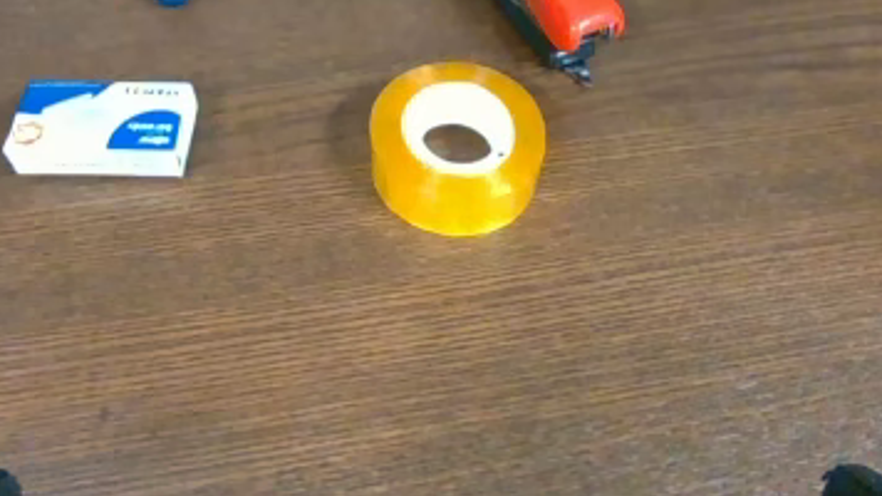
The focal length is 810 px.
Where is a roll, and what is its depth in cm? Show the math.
Location: (457, 197)
Edges: (372, 148), (543, 148)
Apparent span = 543 - 372 = 171 px
Actual span ≈ 5.1 cm
Depth = focal length × actual span / apparent span = 810 × 5.1 / 171 = 24.2 cm
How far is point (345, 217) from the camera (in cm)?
24.7
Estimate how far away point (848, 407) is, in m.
0.218
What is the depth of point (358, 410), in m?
0.212
